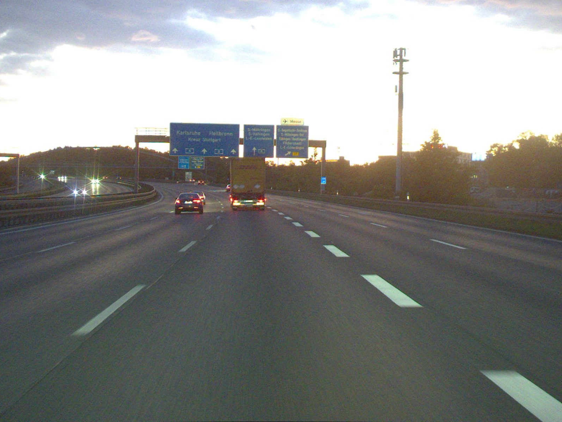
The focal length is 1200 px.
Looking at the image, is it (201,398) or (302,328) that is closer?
(201,398)

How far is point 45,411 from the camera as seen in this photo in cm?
826

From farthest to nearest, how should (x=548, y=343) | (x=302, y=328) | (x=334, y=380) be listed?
(x=302, y=328) → (x=548, y=343) → (x=334, y=380)

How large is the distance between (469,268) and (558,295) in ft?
17.9

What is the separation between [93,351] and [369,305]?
17.4 feet

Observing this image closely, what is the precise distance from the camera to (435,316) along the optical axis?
47.0 feet

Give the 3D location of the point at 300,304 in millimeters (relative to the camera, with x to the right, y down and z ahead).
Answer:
(247, 1211, 15646)

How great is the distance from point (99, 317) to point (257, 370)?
4.60 metres

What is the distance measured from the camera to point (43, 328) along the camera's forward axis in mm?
13053

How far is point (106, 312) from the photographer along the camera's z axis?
14720mm

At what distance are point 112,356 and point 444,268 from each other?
1270cm

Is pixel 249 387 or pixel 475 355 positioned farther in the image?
pixel 475 355

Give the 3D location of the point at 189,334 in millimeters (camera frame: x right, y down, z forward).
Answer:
(-949, 1276, 12458)

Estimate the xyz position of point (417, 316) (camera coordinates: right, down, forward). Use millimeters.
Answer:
(1618, 1241, 14307)

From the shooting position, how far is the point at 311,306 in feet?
50.4

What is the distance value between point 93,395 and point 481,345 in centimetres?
442

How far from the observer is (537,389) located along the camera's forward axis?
360 inches

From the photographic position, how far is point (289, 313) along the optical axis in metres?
14.3

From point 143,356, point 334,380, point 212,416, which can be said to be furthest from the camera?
point 143,356

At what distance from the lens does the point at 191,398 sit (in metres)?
8.76

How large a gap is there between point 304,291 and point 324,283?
1.55 meters

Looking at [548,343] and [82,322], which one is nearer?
[548,343]

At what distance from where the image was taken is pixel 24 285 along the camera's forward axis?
18766 millimetres
